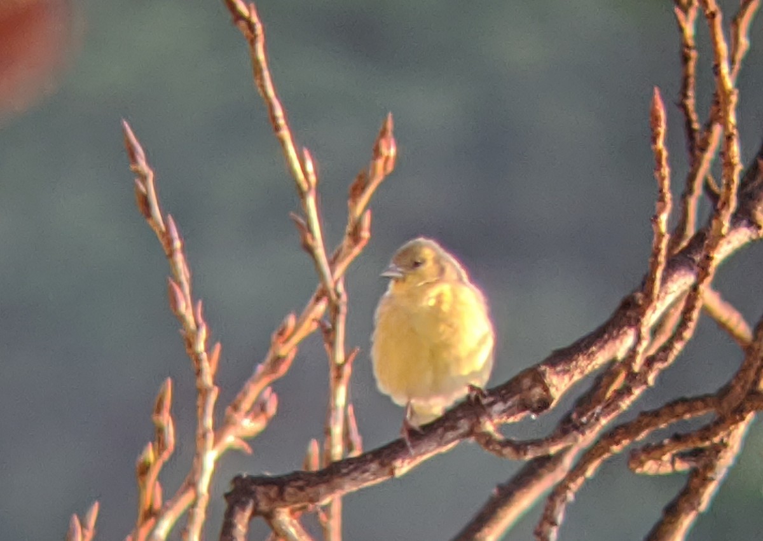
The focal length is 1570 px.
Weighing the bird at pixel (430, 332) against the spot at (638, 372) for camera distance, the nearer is the spot at (638, 372).
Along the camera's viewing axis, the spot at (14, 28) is 91 centimetres out.
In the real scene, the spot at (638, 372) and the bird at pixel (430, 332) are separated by 21 centimetres, point to point.
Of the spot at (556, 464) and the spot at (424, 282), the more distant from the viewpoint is the spot at (424, 282).
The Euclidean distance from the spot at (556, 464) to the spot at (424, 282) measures 16 centimetres.
